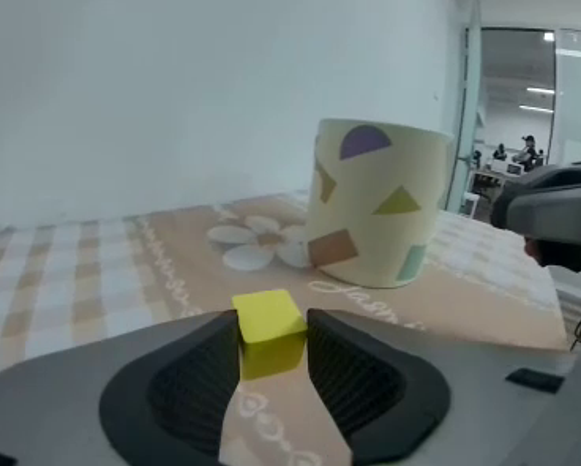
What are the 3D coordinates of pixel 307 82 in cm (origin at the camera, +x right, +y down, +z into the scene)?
(4.8, -39.7, 55.1)

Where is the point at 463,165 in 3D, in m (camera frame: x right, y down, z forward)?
(1.384, -0.485, 1.613)

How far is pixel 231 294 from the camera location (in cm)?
24.9

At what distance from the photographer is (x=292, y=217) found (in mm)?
469

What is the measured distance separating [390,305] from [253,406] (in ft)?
0.571

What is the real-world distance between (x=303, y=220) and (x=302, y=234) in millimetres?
66

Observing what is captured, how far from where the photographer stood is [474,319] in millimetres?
230

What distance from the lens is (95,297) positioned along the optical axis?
0.200 metres

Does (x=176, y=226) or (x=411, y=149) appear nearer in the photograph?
(x=411, y=149)

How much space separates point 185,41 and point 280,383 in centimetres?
51.2

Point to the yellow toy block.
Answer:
[267,318]

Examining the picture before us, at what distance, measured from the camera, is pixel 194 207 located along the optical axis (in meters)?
0.460

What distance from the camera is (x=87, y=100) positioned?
261 millimetres

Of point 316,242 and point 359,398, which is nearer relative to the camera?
point 359,398

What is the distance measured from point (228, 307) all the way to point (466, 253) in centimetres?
40.0

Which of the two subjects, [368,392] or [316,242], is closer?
[368,392]

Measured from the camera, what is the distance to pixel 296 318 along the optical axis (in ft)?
0.416

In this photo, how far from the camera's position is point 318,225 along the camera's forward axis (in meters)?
0.300
